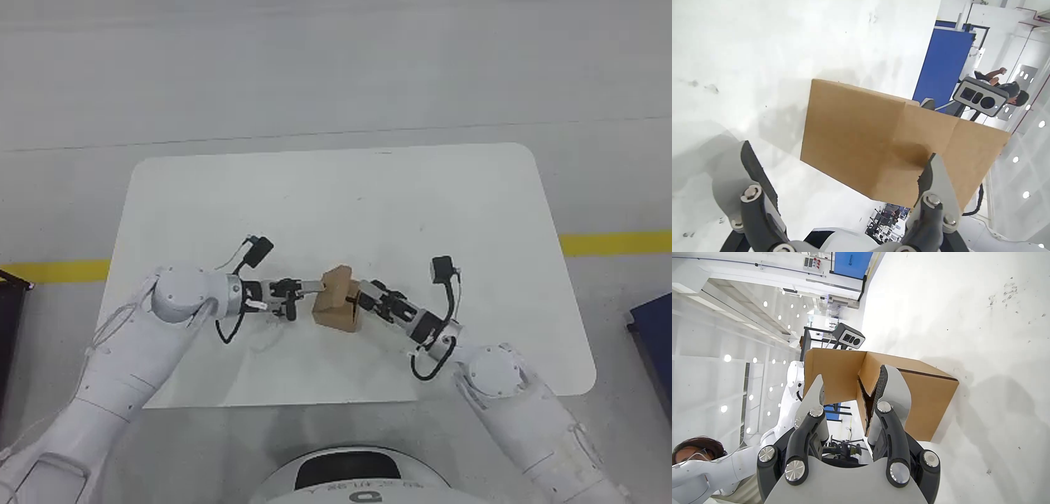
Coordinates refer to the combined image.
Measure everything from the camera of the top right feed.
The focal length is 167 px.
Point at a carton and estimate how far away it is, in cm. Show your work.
Pixel: (850, 134)
Edges: (805, 128), (986, 173)
Span in pixels = sqrt((986 - 805)**2 + (173 - 128)**2) = 187 px
Physical span ~ 15.7 cm
Distance = focal length * physical span / span in pixels = 167 * 15.7 / 187 = 14.0 cm
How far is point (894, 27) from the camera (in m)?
0.24
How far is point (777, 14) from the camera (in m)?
0.10
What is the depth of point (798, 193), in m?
0.19
